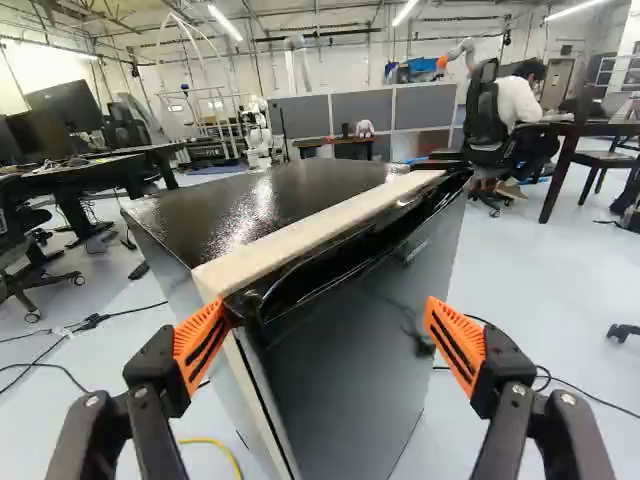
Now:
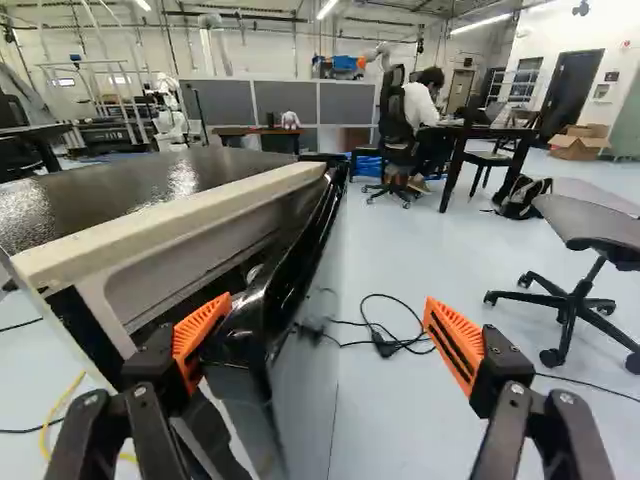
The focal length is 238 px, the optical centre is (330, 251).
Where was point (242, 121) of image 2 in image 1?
[320, 133]
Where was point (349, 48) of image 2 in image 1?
[425, 50]
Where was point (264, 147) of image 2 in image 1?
[337, 156]
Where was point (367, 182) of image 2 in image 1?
hidden
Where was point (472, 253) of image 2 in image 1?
[587, 274]
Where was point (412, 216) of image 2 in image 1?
[503, 226]
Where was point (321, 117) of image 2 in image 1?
[396, 123]
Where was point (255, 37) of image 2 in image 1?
[332, 52]
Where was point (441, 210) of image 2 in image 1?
[542, 220]
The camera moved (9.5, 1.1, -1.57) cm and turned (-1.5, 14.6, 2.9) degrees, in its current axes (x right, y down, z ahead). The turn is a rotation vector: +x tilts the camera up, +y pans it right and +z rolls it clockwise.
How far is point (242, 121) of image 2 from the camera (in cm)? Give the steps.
Same point in image 1: (320, 133)
Lens distortion: small
With the camera's turn undone = (320, 133) rotated by (1.5, -14.6, -2.9) degrees = (250, 121)
Disparity in x = 250 - 242 = 8 px, too small to triangulate
Depth by eye ≈ 307.2 cm
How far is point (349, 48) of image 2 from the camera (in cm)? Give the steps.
Same point in image 1: (425, 50)
Lens distortion: small
With the camera's turn undone = (425, 50) rotated by (1.5, -14.6, -2.9) degrees = (351, 49)
Disparity in x = 351 - 349 = 2 px, too small to triangulate
Depth by eye ≈ 660.1 cm
